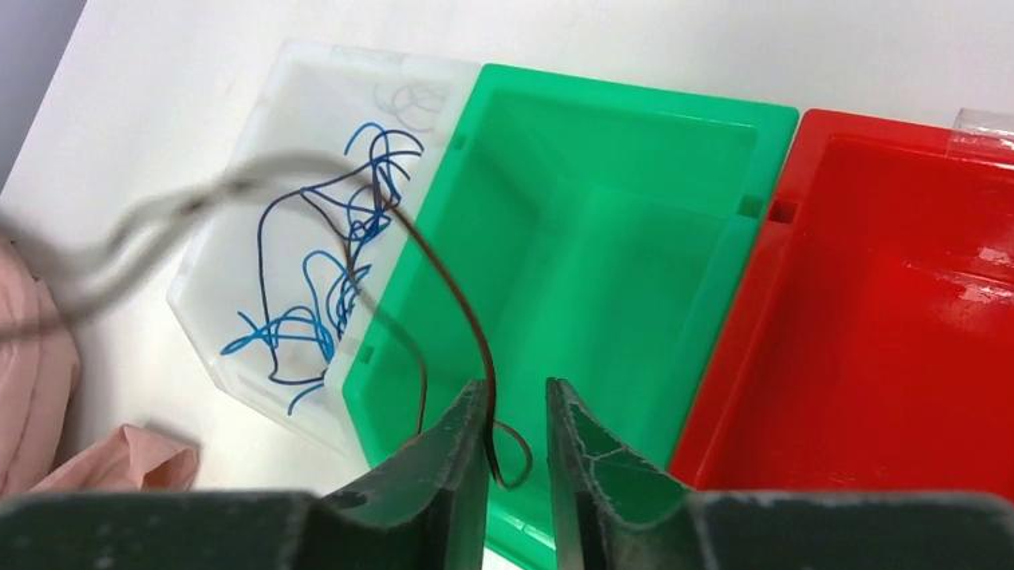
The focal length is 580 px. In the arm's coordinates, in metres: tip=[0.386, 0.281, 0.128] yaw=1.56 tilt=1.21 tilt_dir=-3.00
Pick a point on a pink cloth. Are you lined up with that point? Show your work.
Pink cloth: pixel (14, 375)
Spot straight below the gripper: (619, 430)
Error right in the picture ≈ -0.368 m
Error up in the picture ≈ 0.044 m
Picture right, in the arm's axes = (cos(yaw), sin(yaw)) = (cos(1.56), sin(1.56)) = (0.011, 1.000)
Picture up, in the arm's axes = (-sin(yaw), cos(yaw)) = (-1.000, 0.011)
Move = error right × picture right + error up × picture up = -0.368 × (0.011, 1.000) + 0.044 × (-1.000, 0.011) = (-0.048, -0.368) m
Target = tip + move = (0.386, 0.281) + (-0.048, -0.368) = (0.338, -0.087) m
Distance to move = √((-0.048)² + (-0.368)²) = 0.371 m
Lined up (within 0.02 m)? 0.371 ≥ 0.02, so no
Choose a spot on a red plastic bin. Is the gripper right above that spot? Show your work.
Red plastic bin: pixel (898, 377)
Spot straight below the gripper: (619, 430)
Error right in the picture ≈ 0.107 m
Error up in the picture ≈ 0.014 m
Picture right, in the arm's axes = (cos(yaw), sin(yaw)) = (cos(1.56), sin(1.56)) = (0.011, 1.000)
Picture up, in the arm's axes = (-sin(yaw), cos(yaw)) = (-1.000, 0.011)
Move = error right × picture right + error up × picture up = 0.107 × (0.011, 1.000) + 0.014 × (-1.000, 0.011) = (-0.013, 0.107) m
Target = tip + move = (0.386, 0.281) + (-0.013, 0.107) = (0.373, 0.388) m
Distance to move = √((-0.013)² + 0.107²) = 0.108 m
Lined up (within 0.02 m)? 0.108 ≥ 0.02, so no
